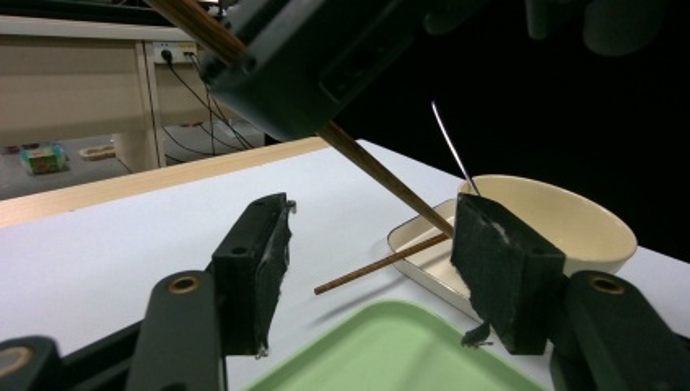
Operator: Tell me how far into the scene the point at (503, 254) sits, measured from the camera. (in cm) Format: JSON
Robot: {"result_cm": 7.6}
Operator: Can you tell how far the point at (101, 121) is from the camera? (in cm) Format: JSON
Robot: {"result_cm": 133.5}
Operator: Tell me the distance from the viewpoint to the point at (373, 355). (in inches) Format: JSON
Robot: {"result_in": 8.3}
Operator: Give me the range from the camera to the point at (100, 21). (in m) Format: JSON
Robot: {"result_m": 1.174}
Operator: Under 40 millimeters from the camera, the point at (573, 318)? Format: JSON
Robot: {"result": false}
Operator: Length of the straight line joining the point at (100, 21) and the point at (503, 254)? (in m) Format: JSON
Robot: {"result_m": 1.511}
